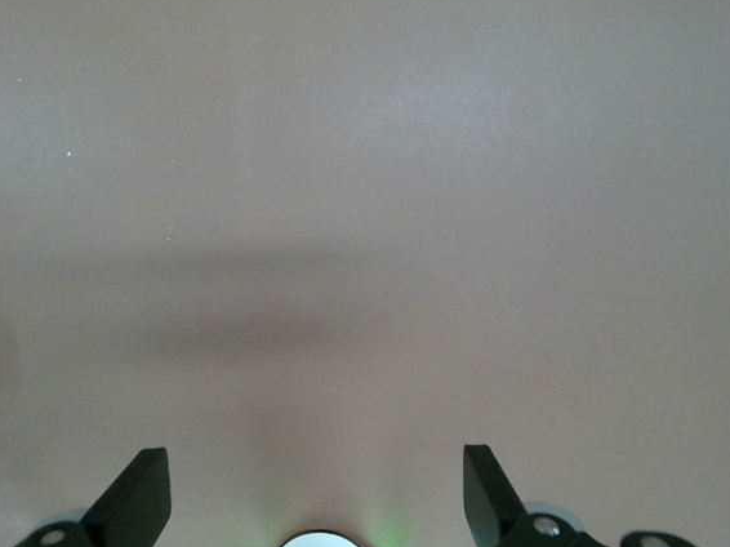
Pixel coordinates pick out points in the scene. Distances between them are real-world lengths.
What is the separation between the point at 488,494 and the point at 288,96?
555mm

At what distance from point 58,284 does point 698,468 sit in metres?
0.903

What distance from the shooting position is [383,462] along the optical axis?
0.697m

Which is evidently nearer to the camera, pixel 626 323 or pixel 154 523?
pixel 154 523

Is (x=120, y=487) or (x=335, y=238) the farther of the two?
(x=335, y=238)

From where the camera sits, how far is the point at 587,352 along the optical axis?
2.165 feet

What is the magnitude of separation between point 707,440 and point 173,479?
0.743 meters

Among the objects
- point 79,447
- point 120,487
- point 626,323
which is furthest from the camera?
point 79,447

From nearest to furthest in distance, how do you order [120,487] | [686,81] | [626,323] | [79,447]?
[120,487], [686,81], [626,323], [79,447]

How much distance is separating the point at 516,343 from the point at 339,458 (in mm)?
289

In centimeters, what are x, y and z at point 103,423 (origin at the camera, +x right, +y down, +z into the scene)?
(-36.8, 21.2, 68.8)

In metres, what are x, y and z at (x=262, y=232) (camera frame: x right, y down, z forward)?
(-0.130, -0.051, 0.629)

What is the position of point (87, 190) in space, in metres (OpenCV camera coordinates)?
(-0.353, -0.106, 0.620)

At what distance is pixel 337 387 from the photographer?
0.673m

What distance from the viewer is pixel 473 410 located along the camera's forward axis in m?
0.679

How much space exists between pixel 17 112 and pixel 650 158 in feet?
2.549

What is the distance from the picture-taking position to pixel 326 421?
68.4 centimetres

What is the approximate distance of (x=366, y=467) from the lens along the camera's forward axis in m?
0.699

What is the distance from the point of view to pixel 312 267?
63.8cm

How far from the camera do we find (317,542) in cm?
70.6

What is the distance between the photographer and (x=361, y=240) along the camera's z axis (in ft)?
2.069

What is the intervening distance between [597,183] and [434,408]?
354 millimetres

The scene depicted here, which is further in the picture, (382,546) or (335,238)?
(382,546)
